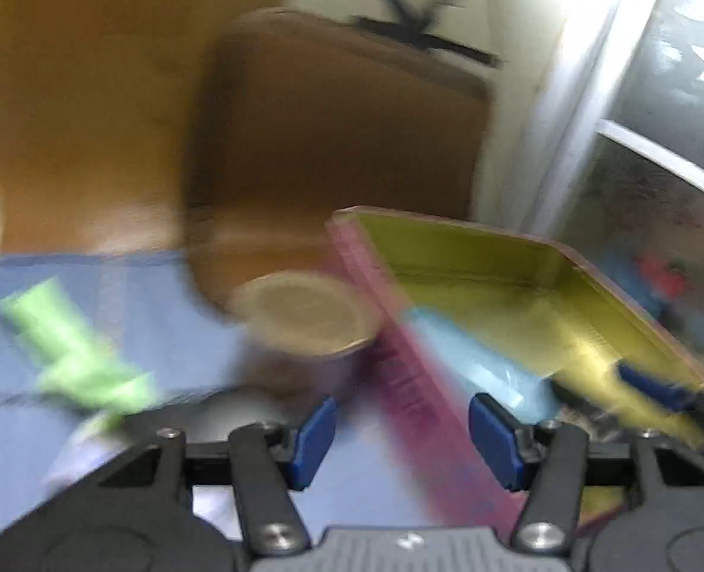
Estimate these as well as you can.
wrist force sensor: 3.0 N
<question>Estimate how far from the lens the blue cloth near (173,302) is.</question>
<answer>About 33.1 cm.</answer>
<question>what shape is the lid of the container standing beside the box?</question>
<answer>round</answer>
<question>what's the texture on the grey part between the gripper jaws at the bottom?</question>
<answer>ridged, with parallel grooves</answer>
<question>Say which is more distant from the camera: pixel (261,236) or pixel (130,122).</question>
<answer>Pixel (261,236).</answer>
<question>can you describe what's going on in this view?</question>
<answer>it's a blurry shot over a blue surface, with a pink box that's yellowish inside and holds a few items. a lidded container and a bright green item sit to the left of it, and there's a brown chair-like back behind. two dark gripper jaws with blue pads show along the bottom.</answer>
<question>Find the depth of pixel (632,526).</question>
<answer>About 5.2 cm.</answer>
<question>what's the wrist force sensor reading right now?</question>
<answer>the wrist force sensor reads 3.0 N.</answer>
<question>Which is further into the scene, pixel (578,155) or the spot near (71,350)?</question>
<answer>Pixel (578,155).</answer>
